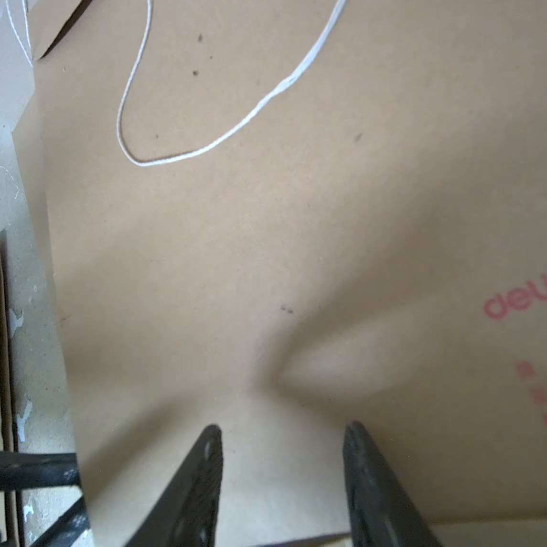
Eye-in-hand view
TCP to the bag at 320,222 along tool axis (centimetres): 3.4
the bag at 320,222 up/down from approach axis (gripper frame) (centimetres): up: 5.2
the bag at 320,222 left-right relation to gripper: right
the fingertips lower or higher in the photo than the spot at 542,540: higher
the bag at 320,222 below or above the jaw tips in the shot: above
